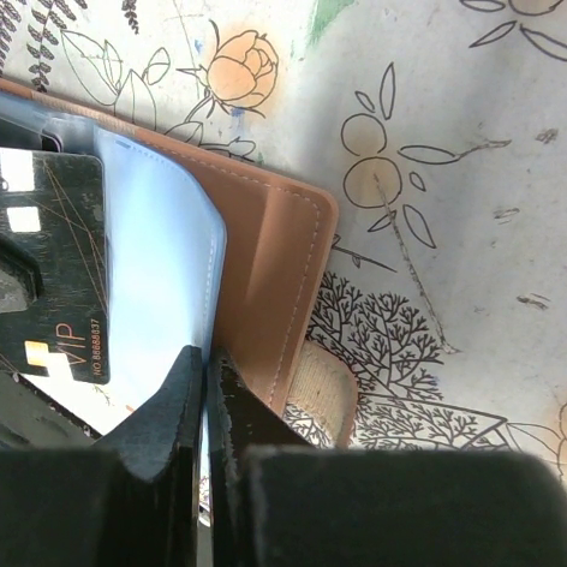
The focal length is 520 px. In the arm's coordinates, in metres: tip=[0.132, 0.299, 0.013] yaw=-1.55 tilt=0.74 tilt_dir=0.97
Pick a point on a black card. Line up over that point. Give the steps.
Black card: pixel (29, 195)
Where the gripper would land: (222, 346)
Error right in the image: about -0.057 m
Error up in the image: about 0.041 m
Image right, in the arm's axes = (cos(yaw), sin(yaw)) = (cos(-1.55), sin(-1.55)) = (0.021, -1.000)
Image up, in the arm's axes = (-sin(yaw), cos(yaw)) = (1.000, 0.021)
Move = error right * image right + error up * image up = -0.057 * (0.021, -1.000) + 0.041 * (1.000, 0.021) = (0.040, 0.058) m
Target = tip + move = (0.132, 0.299) + (0.040, 0.058) = (0.172, 0.357) m
Length of the move = sqrt(0.040^2 + 0.058^2) = 0.070 m
Lined up to begin with (within 0.02 m)? 0.070 >= 0.02, so no
